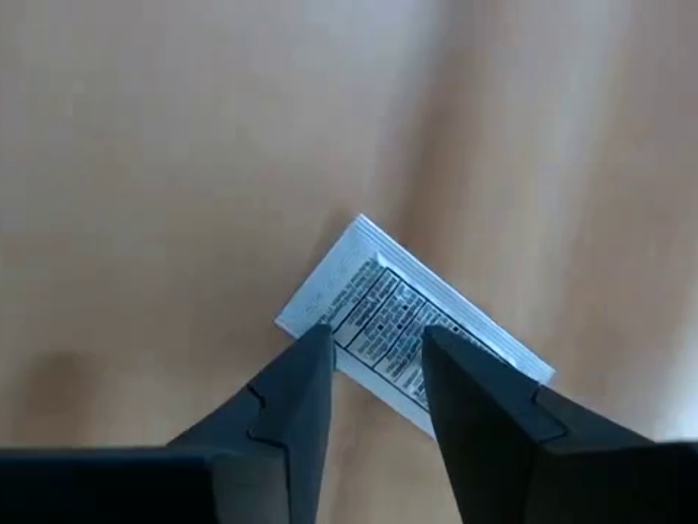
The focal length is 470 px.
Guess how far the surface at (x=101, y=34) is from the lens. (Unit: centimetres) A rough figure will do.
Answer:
approx. 9 centimetres
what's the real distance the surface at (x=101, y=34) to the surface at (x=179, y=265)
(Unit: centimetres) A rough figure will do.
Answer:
approx. 5 centimetres
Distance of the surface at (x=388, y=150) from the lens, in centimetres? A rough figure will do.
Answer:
approx. 10 centimetres
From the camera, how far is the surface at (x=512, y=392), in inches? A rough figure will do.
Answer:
approx. 3 inches
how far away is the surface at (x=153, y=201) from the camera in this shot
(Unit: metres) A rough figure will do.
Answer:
approx. 0.10 metres
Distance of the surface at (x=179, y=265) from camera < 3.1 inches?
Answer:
no
